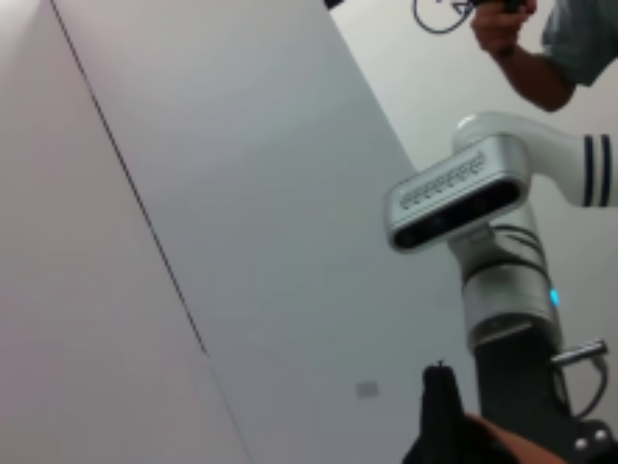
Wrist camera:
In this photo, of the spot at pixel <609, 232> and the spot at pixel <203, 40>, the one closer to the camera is the spot at pixel <203, 40>.
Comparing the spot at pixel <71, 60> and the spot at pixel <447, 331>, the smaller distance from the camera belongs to the spot at pixel <447, 331>.
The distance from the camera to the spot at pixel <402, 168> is 0.89 meters.
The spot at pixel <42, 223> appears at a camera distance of 0.80 meters.
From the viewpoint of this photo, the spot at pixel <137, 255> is 0.94 meters away.
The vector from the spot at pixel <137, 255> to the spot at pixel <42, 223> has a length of 0.17 meters.
